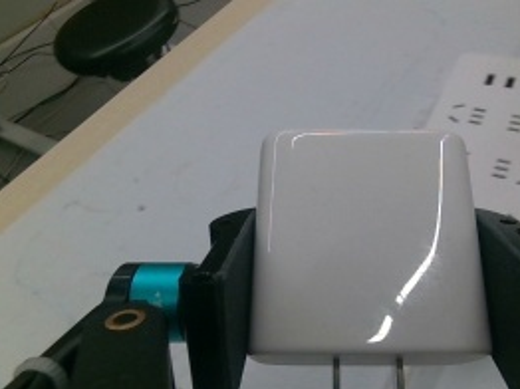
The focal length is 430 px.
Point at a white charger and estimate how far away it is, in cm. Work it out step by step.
Position in the image: (368, 286)
Edge pixels: (255, 286), (481, 286)
Apparent size = 481 - 255 = 226 px
Real size ≈ 4.5 cm
Depth = focal length · real size / apparent size = 430 · 4.5 / 226 = 8.6 cm
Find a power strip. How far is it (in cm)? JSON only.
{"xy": [503, 106], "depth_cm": 29.4}
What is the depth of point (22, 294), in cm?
30.3
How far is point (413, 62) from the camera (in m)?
0.384
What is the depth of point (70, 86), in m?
1.755
